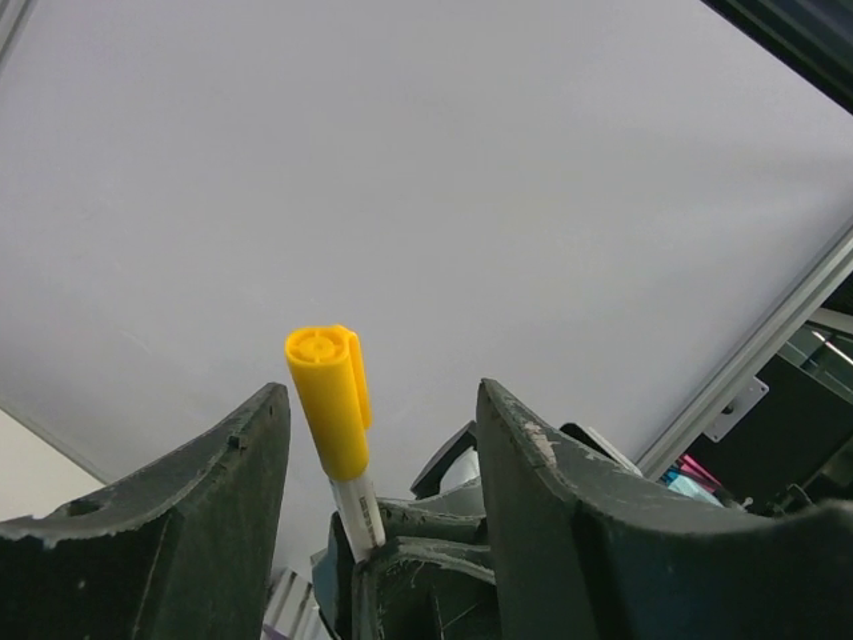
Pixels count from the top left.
Depth to the yellow cap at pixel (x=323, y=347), please. [inches]

From where the picture was taken, the yellow cap is about 4.1 inches away.

Looking at the gripper, is the yellow cap off to its left or its right?

Relative to my fingers, the yellow cap is on my left.

